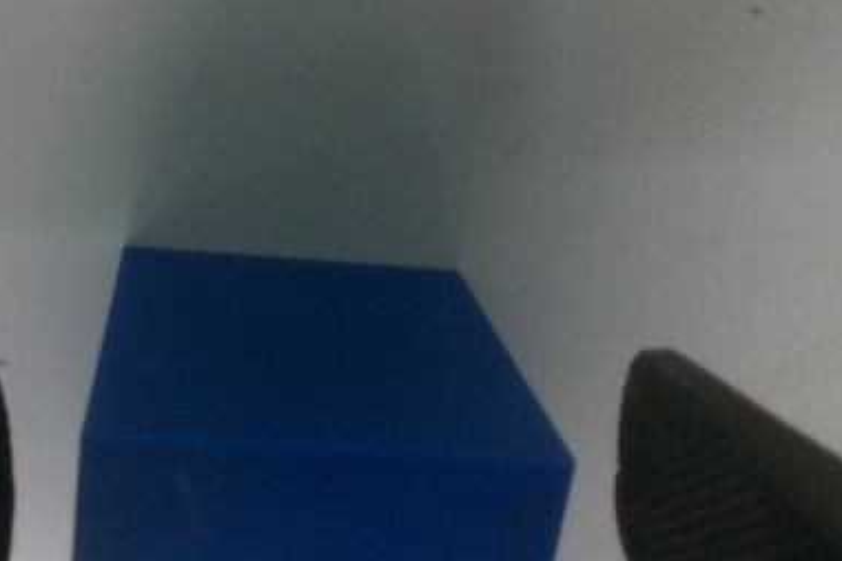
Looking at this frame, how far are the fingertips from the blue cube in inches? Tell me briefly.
Looks like 0.4 inches.

